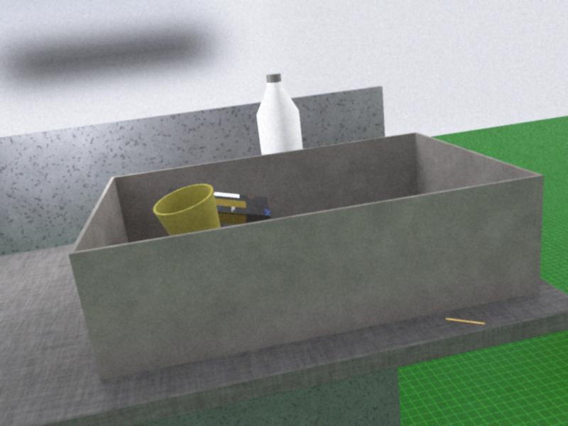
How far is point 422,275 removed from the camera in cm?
70.5

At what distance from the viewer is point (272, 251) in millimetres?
656

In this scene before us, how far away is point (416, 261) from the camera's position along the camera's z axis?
0.697m

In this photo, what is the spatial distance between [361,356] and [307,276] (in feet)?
0.384

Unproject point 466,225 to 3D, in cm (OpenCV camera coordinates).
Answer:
(23.7, 1.6, 69.5)

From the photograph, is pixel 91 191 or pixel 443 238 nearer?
pixel 443 238

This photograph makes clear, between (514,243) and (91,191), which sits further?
(91,191)

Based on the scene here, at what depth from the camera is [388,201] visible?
26.20 inches

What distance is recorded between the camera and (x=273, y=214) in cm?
106.1

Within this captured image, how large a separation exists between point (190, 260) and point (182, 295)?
4.5cm

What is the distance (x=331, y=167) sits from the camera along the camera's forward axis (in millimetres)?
1055

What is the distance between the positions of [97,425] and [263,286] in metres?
0.248

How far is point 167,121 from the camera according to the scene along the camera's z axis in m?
1.232

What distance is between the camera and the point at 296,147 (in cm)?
110.3

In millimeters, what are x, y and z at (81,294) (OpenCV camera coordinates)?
(-239, 96, 628)

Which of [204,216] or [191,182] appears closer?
[204,216]

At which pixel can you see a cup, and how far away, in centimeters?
(191, 216), 69.1 centimeters

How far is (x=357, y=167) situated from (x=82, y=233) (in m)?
0.570
